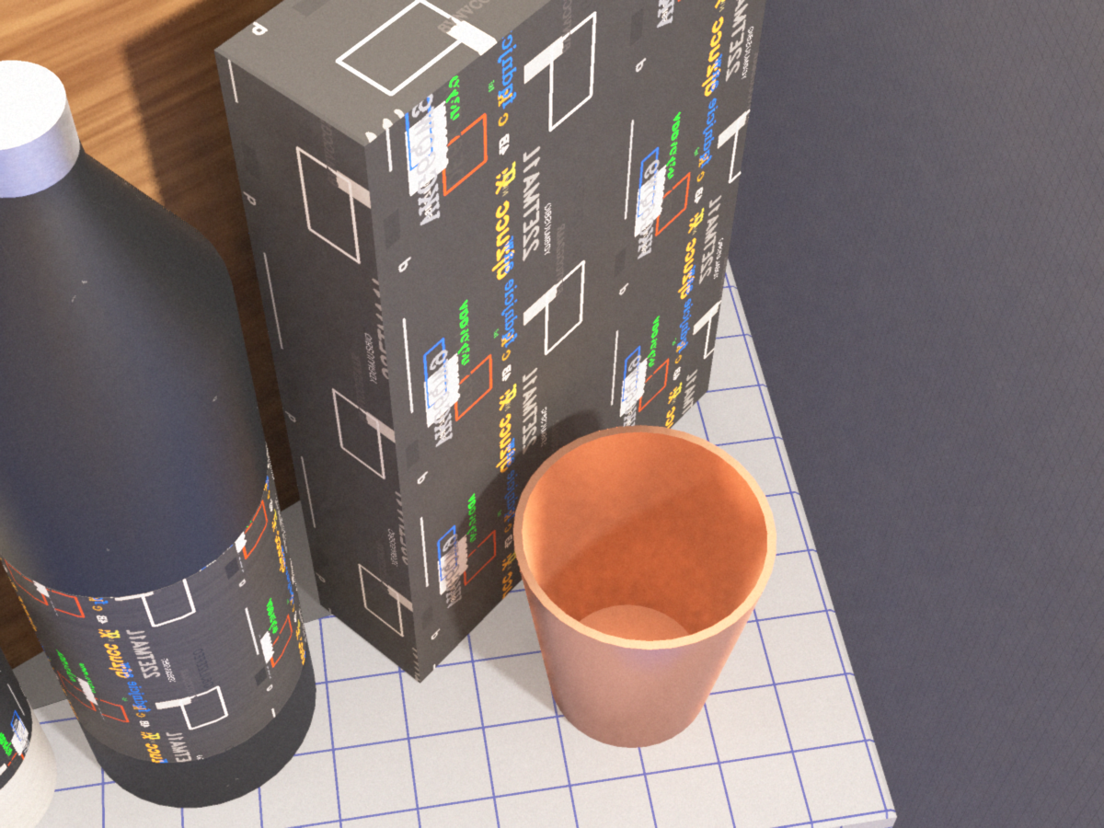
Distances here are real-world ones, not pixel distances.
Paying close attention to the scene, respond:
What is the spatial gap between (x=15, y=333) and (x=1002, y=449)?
68.6 centimetres

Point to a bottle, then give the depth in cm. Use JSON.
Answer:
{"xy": [138, 474], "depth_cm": 45.8}

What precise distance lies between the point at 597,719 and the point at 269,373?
0.177 m

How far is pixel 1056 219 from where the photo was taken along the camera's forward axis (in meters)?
0.871

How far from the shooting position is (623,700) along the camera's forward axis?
598 mm

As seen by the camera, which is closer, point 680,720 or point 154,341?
point 154,341

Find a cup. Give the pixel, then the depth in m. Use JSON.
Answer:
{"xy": [640, 575], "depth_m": 0.662}

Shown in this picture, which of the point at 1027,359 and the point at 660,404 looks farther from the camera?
the point at 1027,359

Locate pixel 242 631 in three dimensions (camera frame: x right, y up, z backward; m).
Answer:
(-0.100, -0.070, -0.549)

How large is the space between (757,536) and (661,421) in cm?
13.4

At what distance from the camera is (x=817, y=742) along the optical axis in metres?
0.647

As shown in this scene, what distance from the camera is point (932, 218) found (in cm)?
105.2

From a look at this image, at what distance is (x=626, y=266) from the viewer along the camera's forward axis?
1.954ft

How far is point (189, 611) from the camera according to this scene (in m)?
0.520

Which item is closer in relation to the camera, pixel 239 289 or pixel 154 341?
pixel 154 341

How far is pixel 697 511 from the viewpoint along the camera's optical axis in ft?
2.046

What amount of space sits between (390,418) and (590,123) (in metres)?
0.108

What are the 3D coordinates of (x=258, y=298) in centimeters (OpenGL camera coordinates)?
(-10.3, 4.1, -60.1)

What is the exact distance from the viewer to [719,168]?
0.616 metres
